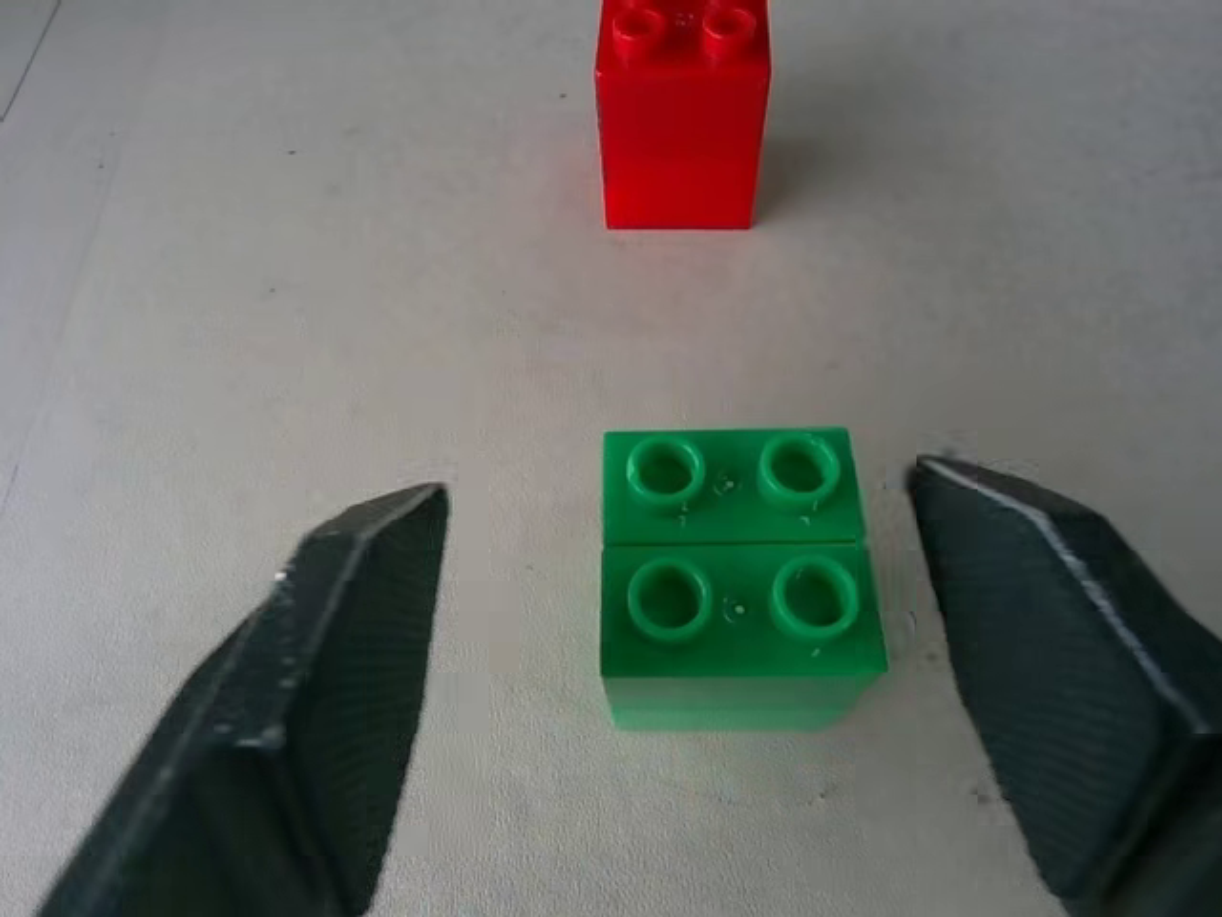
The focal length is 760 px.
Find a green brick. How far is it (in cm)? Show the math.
Location: (737, 572)
Opposite edges: (602, 581), (871, 576)
Size in pixels = sqrt((871 - 602)^2 + (581 - 576)^2) = 269 px
Physical size ≈ 3.1 cm
Distance from the camera = focal length * physical size / size in pixels = 760 * 3.1 / 269 = 8.8 cm
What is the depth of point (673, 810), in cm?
10.6
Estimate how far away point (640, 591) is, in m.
0.089
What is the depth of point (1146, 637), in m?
0.062
